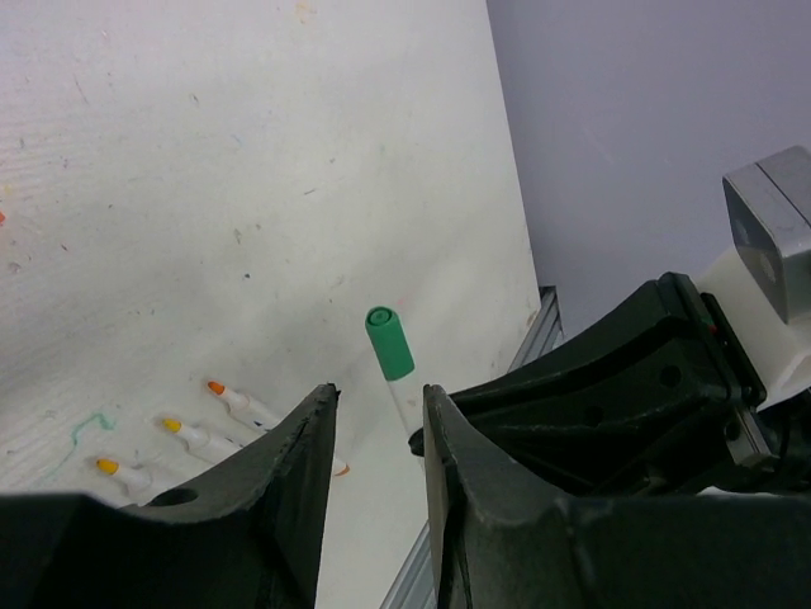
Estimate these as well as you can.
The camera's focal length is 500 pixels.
<question>Do you know how wide the green cap at 384,329 is? Reply in plain English.</question>
<answer>Best guess: 1.2 cm.</answer>
<question>Work out how far the yellow cap at 108,466 is from the camera's viewpoint. Reply in plain English.</question>
<answer>Close to 18.4 cm.</answer>
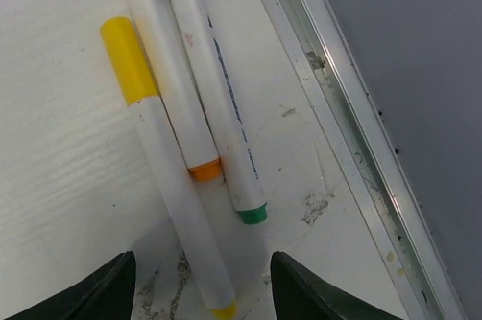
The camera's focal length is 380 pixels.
<question>Do you know how wide the small yellow pen cap at 131,66 is? Reply in plain English.</question>
<answer>Best guess: 1.2 cm.</answer>
<question>Work out how far the green cap at 252,217 is from the camera's viewpoint. Reply in plain English.</question>
<answer>Close to 15.3 cm.</answer>
